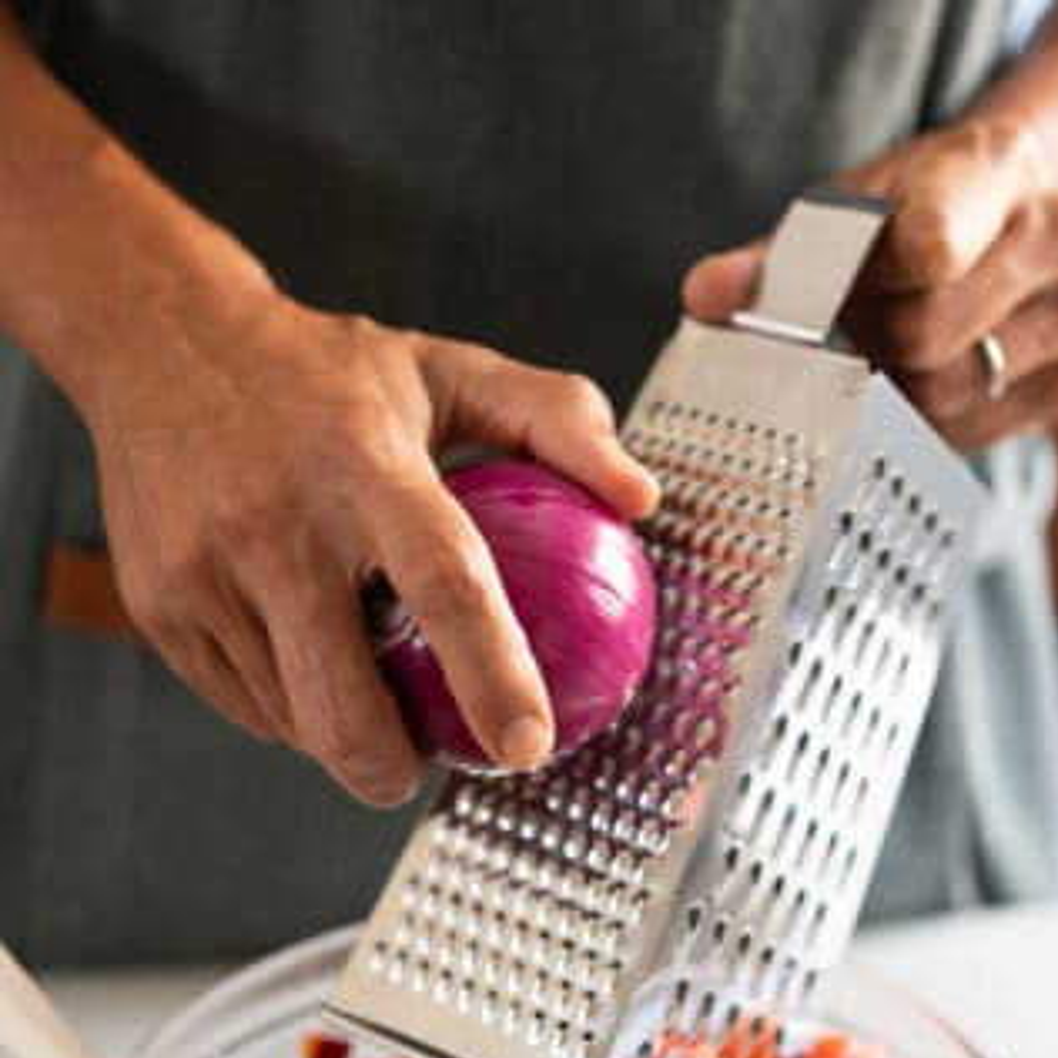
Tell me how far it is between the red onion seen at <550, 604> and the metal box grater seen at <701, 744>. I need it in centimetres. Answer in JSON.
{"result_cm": 5.9}

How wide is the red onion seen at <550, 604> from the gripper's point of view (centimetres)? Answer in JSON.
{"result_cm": 6.9}

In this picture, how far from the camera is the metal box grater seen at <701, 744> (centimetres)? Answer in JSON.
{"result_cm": 83.8}

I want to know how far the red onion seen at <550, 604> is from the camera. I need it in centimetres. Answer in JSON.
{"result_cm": 80.3}

